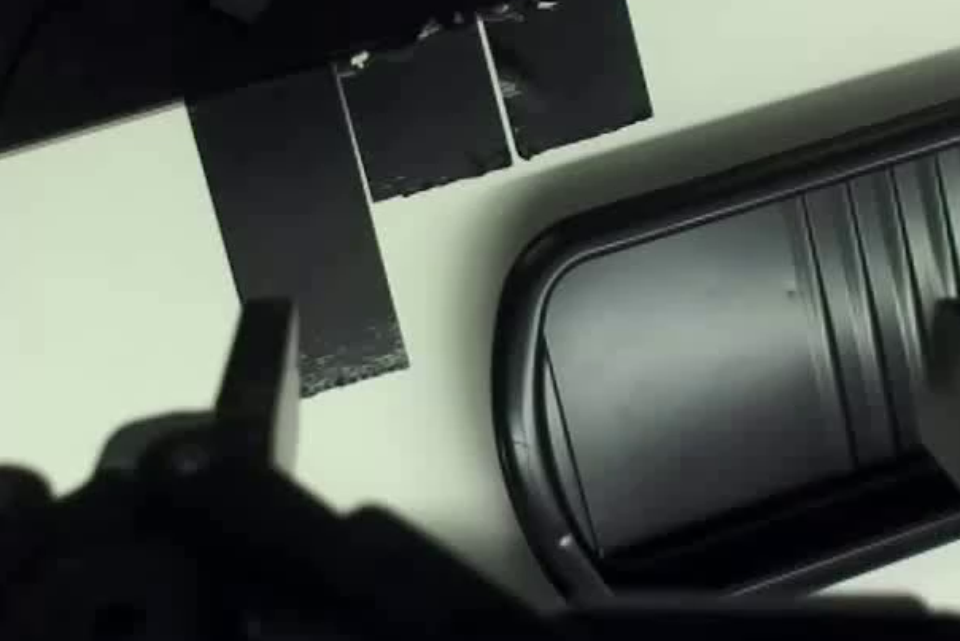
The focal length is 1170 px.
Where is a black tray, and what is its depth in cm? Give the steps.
Position in the image: (717, 306)
Edges: (787, 154), (907, 553)
Span in the image = sqrt((907 - 787)**2 + (553 - 154)**2) = 417 px
Physical span ~ 15.5 cm
Distance = focal length * physical span / span in the image = 1170 * 15.5 / 417 = 43.5 cm
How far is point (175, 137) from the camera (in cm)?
38.3
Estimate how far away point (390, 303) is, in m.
0.402
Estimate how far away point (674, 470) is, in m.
0.424
